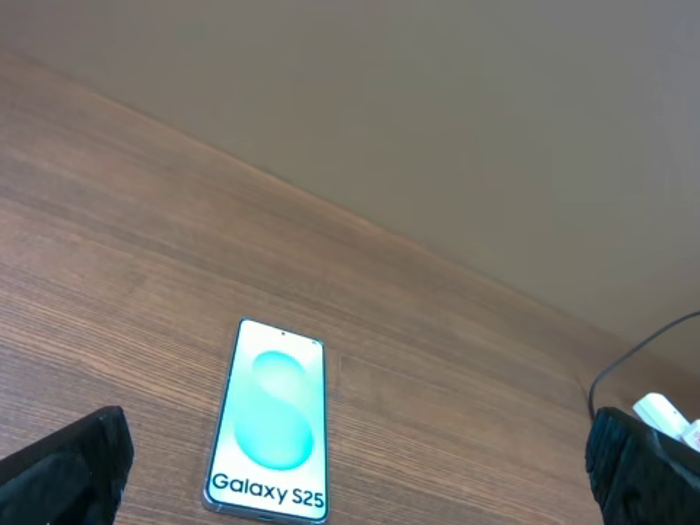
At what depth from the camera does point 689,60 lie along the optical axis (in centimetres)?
52.5

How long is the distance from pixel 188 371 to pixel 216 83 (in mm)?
374

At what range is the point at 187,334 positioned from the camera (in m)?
0.33

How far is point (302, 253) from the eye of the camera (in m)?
0.49

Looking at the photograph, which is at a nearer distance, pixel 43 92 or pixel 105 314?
pixel 105 314

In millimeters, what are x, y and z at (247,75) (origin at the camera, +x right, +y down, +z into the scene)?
(-118, -216, 548)

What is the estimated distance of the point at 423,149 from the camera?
0.59m

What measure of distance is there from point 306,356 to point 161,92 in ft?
1.27

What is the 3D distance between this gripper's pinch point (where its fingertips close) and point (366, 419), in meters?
0.26

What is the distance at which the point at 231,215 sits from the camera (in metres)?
0.48

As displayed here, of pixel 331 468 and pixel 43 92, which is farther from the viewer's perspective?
pixel 43 92

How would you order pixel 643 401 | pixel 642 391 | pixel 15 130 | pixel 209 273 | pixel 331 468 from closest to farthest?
pixel 331 468 < pixel 209 273 < pixel 15 130 < pixel 643 401 < pixel 642 391

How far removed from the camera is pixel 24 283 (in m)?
0.30

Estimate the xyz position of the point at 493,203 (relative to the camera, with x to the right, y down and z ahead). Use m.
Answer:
(0.191, -0.078, 0.621)

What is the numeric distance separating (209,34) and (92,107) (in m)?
0.15

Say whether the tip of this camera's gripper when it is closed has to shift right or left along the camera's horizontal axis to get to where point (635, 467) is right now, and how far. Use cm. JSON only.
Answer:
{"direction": "right", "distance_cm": 4.6}

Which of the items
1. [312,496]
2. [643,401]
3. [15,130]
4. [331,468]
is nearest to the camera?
[312,496]

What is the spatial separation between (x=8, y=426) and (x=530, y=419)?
40.4 centimetres

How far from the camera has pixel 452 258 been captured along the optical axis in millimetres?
666

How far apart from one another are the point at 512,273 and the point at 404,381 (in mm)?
342

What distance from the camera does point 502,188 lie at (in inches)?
24.01

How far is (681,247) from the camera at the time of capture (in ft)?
2.12

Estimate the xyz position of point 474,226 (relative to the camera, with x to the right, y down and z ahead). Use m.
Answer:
(0.170, -0.049, 0.640)

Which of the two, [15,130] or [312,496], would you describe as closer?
[312,496]

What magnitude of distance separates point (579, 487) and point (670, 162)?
1.405ft

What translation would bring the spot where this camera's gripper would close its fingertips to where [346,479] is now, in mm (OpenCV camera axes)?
(-4, 103, 203)

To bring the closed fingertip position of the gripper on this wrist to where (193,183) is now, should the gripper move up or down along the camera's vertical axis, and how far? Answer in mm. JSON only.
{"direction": "up", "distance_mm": 117}
